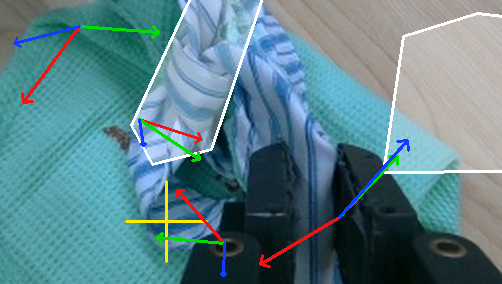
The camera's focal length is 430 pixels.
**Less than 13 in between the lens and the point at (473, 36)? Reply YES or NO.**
YES

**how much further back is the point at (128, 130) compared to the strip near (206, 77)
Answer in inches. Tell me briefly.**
Roughly 2.6 in farther from the camera.

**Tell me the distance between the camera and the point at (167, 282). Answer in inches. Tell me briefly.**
That's 5.5 in.

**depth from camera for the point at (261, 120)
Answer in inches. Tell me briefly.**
Close to 3.7 in.

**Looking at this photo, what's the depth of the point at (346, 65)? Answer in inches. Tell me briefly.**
About 7.5 in.

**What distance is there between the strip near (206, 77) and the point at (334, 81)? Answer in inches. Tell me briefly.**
I'd say 2.8 in.

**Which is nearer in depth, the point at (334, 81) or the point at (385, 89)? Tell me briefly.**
The point at (334, 81) is nearer.

